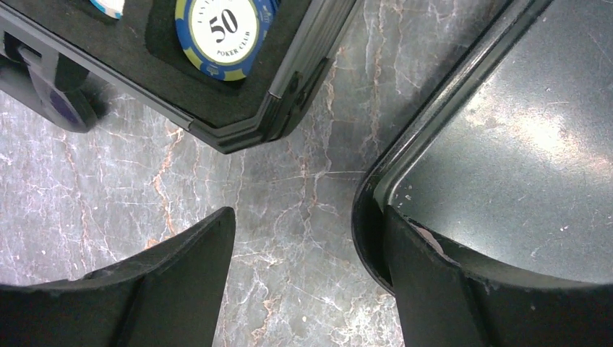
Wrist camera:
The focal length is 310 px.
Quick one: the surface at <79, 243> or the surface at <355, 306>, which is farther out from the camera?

The surface at <79, 243> lies farther out.

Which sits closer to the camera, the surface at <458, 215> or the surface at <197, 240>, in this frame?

The surface at <197, 240> is closer.

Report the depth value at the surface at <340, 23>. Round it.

It's about 12cm away.

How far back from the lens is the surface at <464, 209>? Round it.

Estimated at 15cm.

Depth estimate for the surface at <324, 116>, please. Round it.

About 15cm.

